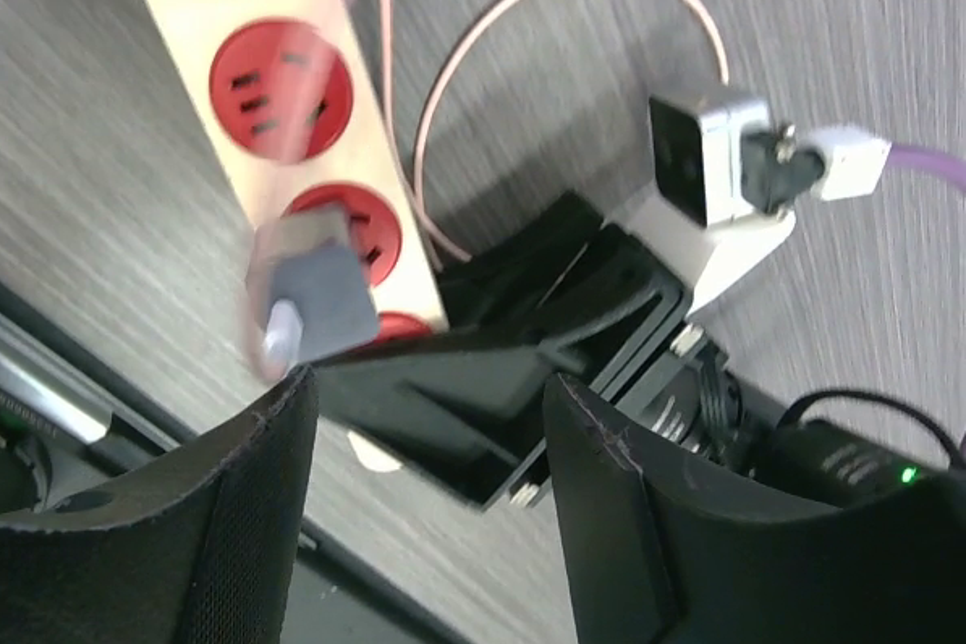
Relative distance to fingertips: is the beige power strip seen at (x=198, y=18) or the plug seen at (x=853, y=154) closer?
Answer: The beige power strip.
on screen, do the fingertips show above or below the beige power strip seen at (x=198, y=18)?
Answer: Below.
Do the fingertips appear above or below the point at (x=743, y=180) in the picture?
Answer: Below.
